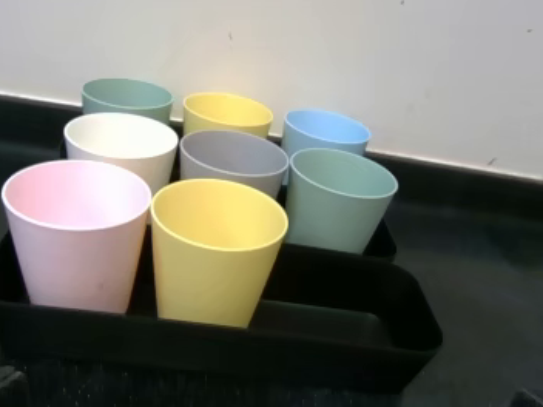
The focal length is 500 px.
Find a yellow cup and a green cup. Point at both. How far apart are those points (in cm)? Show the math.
Yellow cup: at (218, 221), depth ≈ 30.6 cm
Green cup: at (349, 211), depth ≈ 32.8 cm
Difference in the image plane ≈ 8.5 cm
Depth difference = 32.8 - 30.6 = 2.2 cm
Straight-line distance = √(difference in the image plane² + depth difference²) = √(8.5² + 2.2²) = 8.8 cm
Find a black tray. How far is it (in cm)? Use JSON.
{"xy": [338, 324], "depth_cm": 34.5}
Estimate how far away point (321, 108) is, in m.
0.48
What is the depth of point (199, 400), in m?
0.28
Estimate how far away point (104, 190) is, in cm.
29.6
